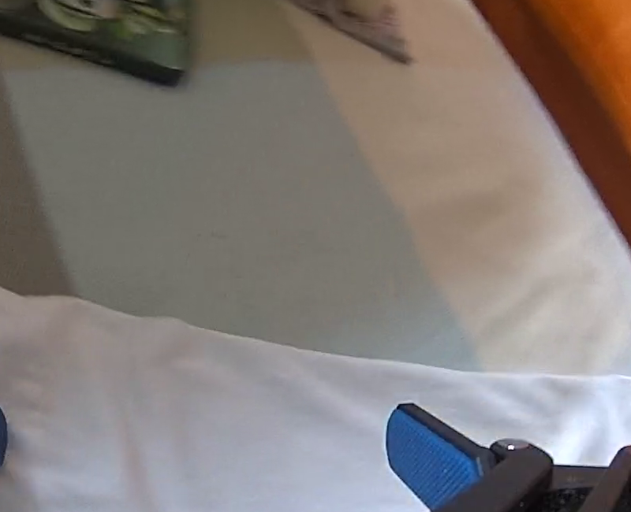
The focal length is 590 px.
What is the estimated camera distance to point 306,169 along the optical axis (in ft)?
0.884

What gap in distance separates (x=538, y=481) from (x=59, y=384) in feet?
0.410

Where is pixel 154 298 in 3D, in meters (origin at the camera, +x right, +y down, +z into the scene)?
(-0.053, 0.014, 0.190)

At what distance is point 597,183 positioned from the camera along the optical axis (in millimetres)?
539

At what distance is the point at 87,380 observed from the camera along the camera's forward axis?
0.155 metres

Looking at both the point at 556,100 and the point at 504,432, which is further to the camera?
the point at 556,100

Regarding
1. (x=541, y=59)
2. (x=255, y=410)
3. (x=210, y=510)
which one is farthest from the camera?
(x=541, y=59)

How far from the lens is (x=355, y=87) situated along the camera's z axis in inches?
12.89

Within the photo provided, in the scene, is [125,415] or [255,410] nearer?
[125,415]

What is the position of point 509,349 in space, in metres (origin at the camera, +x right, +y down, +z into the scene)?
(0.106, 0.049, 0.302)

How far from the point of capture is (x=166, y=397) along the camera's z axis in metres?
0.169

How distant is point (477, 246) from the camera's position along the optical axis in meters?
0.329

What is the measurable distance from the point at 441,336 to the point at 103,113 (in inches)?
7.09

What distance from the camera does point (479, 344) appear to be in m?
0.289

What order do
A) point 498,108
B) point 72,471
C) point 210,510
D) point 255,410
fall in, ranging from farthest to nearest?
point 498,108 > point 255,410 > point 210,510 > point 72,471

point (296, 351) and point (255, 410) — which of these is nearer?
point (255, 410)

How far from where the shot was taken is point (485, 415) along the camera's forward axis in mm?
261

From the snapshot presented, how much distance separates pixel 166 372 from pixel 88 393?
27mm

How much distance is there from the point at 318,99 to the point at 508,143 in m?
0.190

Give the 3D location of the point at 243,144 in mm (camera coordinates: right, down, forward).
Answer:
(-31, -49, 252)

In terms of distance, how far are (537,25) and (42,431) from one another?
58.0 cm

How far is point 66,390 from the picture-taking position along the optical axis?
150 mm

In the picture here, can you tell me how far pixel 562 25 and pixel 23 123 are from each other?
512mm
